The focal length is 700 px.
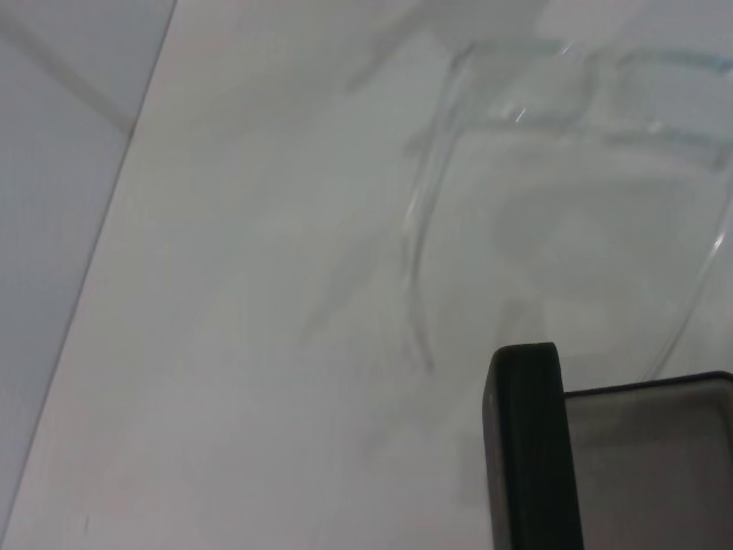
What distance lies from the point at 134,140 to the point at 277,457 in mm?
282

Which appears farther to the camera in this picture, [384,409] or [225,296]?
[225,296]

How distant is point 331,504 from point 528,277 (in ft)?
0.461

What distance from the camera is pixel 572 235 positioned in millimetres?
325

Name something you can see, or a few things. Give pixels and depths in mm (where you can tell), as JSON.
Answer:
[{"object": "case", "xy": [527, 446]}, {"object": "glasses", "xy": [538, 127]}, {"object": "white table", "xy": [229, 287], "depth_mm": 417}]

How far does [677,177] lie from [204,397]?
266 millimetres

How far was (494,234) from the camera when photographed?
0.345 metres

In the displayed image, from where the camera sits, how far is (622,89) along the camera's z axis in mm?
344

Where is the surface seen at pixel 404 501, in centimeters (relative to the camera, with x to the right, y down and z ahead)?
(2.0, 9.9, 31.1)

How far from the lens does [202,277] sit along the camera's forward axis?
1.417 ft

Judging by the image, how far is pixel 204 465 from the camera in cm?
37.3

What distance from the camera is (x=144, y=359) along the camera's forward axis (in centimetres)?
42.6

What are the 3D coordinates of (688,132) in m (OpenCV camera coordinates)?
(0.149, -0.066, 0.319)

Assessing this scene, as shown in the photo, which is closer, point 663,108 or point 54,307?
point 663,108

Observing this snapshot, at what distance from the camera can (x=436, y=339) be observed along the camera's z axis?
0.336 metres

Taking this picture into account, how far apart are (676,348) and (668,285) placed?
0.028 meters

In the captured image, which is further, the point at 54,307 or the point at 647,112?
the point at 54,307

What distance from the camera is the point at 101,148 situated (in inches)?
19.39
